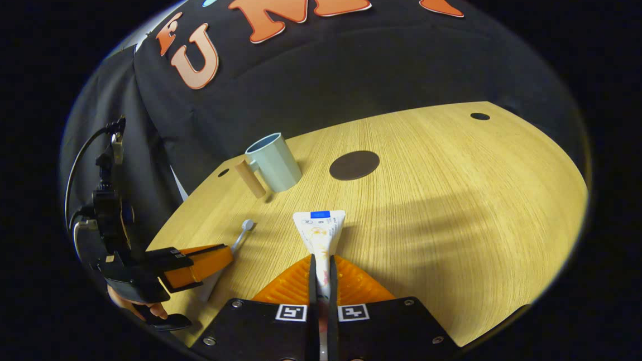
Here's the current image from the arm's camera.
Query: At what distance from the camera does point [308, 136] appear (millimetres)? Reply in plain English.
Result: Point [308, 136] is at a depth of 484 mm.
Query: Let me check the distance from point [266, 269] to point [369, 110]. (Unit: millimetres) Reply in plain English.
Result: The direct distance between point [266, 269] and point [369, 110] works out to 457 mm.
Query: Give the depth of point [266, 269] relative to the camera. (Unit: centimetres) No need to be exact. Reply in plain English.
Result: From the viewpoint of this photo, point [266, 269] is 17 cm away.
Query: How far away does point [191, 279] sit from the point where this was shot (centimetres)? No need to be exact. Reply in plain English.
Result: From the viewpoint of this photo, point [191, 279] is 12 cm away.
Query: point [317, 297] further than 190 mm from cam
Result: No
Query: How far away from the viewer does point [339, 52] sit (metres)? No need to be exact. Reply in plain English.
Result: Point [339, 52] sits 0.31 m from the camera.
